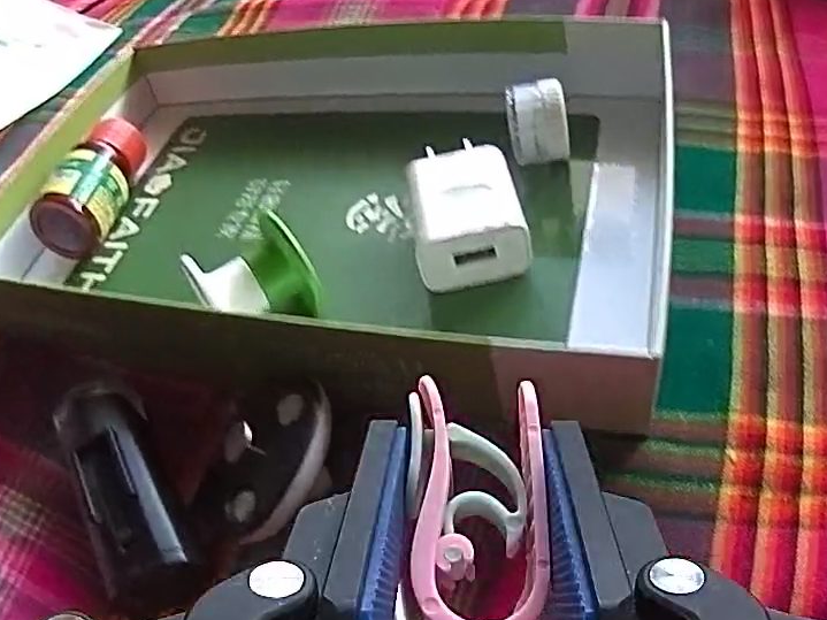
Operator: If I pad the canvas so the box seen at x=582, y=326 ends up centred, which side needs the extra padding, left or right?
1. right
2. left
Robot: 1
Operator: Judging sizes from this photo as if everything were the same distance away, would you underestimate or overestimate the size of the pink-and-white U-shaped clip relative to the white charger?
1. underestimate
2. overestimate
Robot: 2
Operator: If you scatter-plot the objects' pixel coordinates on matplotlib's default y-up axes without inverting them, which of the pink-and-white U-shaped clip or the white charger is plotted higher?
1. the pink-and-white U-shaped clip
2. the white charger
Robot: 1
Operator: With fake shallow focus locked on the nearest part of the scene, which of the white charger or the pink-and-white U-shaped clip would look softer?
1. the pink-and-white U-shaped clip
2. the white charger
Robot: 2
